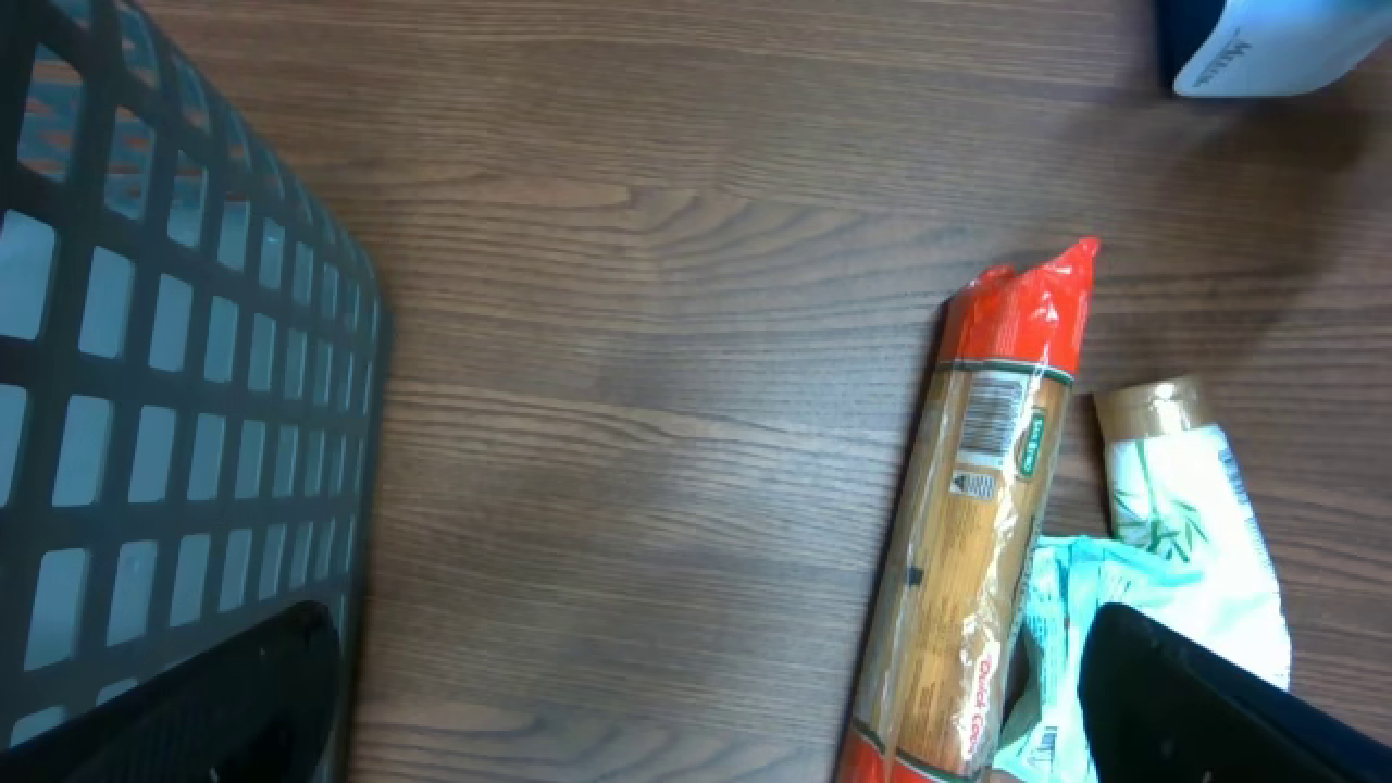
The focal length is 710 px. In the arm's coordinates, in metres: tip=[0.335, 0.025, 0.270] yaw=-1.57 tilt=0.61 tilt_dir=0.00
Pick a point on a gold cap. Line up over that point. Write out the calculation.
Gold cap: at (1158, 409)
Where the gripper would land: (696, 540)
Gap right in the image ≈ 0.222 m
Gap up in the image ≈ 0.065 m
Image right, in the arm's axes = (cos(yaw), sin(yaw)) = (cos(-1.57), sin(-1.57)) = (0.001, -1.000)
Image up, in the arm's axes = (-sin(yaw), cos(yaw)) = (1.000, 0.001)
Move = gap right × image right + gap up × image up = 0.222 × (0.001, -1.000) + 0.065 × (1.000, 0.001) = (0.065, -0.222) m
Target = tip + move = (0.335, 0.025) + (0.065, -0.222) = (0.400, -0.197) m
Length of the move = √(0.065² + (-0.222)²) = 0.231 m
Lined up to begin with (within 0.02 m)? 0.231 ≥ 0.02, so no
